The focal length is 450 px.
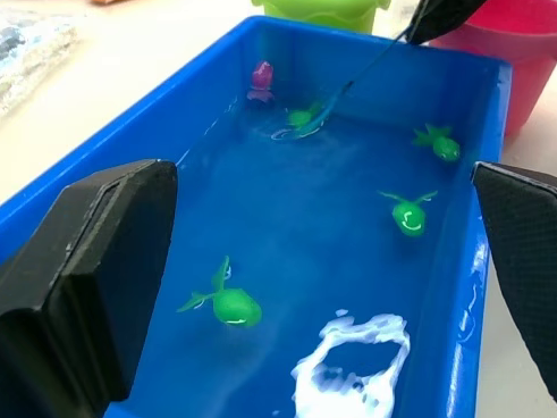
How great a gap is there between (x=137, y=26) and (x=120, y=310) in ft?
1.79

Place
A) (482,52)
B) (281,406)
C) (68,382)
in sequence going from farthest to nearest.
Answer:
(482,52)
(281,406)
(68,382)

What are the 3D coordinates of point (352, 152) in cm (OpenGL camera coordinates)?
(5.3, 4.1, -31.9)

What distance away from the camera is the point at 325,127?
13.56 inches

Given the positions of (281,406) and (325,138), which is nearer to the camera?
(281,406)

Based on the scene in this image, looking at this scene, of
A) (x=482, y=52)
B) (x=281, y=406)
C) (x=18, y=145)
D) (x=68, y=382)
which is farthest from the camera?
(x=18, y=145)

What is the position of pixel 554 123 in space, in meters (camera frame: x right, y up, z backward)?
(0.234, 0.073, -0.364)

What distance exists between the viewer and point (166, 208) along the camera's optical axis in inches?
3.57

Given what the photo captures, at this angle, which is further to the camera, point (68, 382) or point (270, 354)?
point (270, 354)

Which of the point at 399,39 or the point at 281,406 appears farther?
the point at 399,39

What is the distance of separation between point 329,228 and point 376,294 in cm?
5.2

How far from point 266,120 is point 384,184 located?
0.11 m

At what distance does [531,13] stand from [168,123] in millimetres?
303

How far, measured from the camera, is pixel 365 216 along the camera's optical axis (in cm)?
27.0

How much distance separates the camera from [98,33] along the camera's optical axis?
525 mm

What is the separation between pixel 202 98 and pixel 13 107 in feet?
0.69

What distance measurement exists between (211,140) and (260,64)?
0.08 m

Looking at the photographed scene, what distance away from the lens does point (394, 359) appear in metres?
0.20

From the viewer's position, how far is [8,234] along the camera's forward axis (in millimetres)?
195

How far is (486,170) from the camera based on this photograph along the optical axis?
91 millimetres

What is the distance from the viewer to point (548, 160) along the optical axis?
32.7 cm

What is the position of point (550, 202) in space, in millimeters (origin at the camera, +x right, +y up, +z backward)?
(44, 1, -69)

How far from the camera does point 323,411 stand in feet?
0.61
